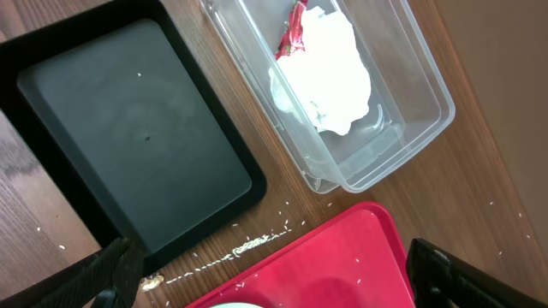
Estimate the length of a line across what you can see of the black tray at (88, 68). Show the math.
Actual size ≈ 27.7 cm
Edges: (61, 22), (193, 244)
Size in pixels = √((193 - 61)² + (244 - 22)²) = 258 px
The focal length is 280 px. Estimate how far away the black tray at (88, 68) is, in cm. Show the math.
Distance from the camera = focal length × actual size / size in pixels = 280 × 27.7 / 258 = 30.1 cm
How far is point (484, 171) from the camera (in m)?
0.498
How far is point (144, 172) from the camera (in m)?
0.331
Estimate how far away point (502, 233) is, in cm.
50.9
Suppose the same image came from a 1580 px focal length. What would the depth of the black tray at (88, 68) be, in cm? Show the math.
Distance from the camera = focal length × actual size / size in pixels = 1580 × 27.7 / 258 = 169.6 cm
